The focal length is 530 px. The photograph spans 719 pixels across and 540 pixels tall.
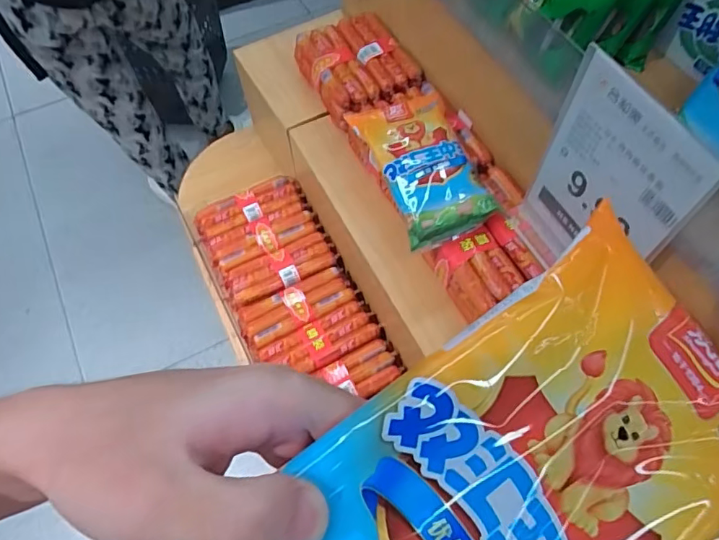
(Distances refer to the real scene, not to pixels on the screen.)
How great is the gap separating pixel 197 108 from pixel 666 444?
1747 mm

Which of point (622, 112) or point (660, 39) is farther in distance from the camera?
point (660, 39)

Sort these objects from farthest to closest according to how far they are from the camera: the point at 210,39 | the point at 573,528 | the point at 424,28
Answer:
the point at 210,39, the point at 424,28, the point at 573,528

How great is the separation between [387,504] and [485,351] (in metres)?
0.058

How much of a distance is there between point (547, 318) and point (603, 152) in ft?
1.115

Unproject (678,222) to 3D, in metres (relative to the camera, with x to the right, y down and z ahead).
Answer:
(0.249, -0.037, 0.410)

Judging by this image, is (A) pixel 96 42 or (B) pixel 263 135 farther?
(A) pixel 96 42

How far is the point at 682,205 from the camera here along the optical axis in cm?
40.2

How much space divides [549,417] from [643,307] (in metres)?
0.051

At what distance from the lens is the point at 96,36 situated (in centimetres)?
126.2

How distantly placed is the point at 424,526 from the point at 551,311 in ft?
0.261

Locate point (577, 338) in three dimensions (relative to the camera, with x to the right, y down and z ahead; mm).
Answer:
(72, 23, 172)

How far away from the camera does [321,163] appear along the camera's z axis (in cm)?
74.3

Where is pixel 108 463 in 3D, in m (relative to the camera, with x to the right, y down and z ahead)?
(-0.076, 0.058, 0.158)

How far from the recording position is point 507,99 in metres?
1.041

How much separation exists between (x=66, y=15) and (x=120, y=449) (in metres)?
1.187

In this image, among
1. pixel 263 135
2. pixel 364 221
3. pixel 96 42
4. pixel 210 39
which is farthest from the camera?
pixel 210 39

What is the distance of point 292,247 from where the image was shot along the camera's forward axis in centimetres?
80.8

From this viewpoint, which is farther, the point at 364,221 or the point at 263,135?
the point at 263,135

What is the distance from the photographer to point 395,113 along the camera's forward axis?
0.665 m

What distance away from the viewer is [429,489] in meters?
0.160

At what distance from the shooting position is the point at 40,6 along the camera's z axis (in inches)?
40.18

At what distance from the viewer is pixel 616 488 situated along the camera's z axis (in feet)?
0.552
